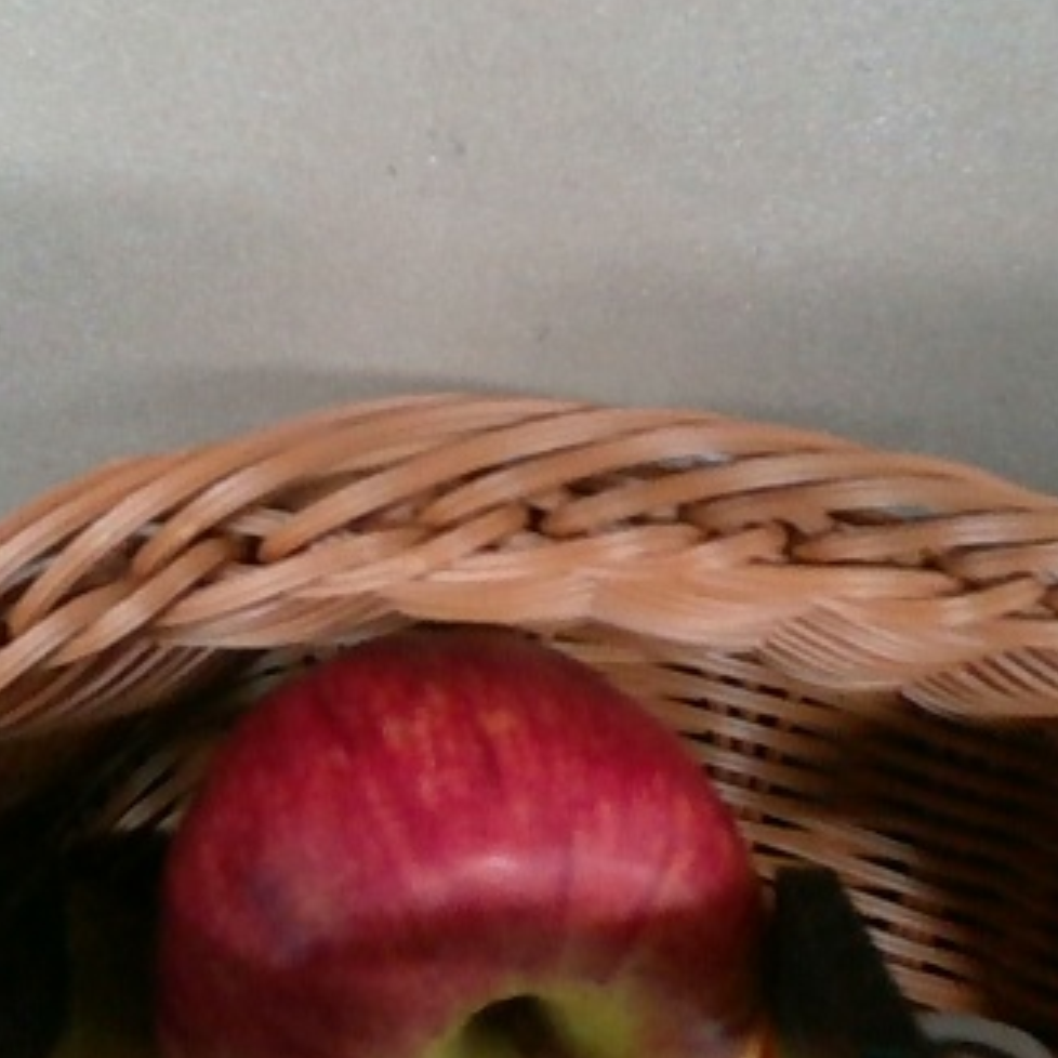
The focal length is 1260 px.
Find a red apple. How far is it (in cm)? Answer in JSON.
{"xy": [459, 946], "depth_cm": 12.3}
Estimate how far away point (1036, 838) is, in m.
0.187
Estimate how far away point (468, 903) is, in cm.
12.3
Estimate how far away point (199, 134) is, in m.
0.173
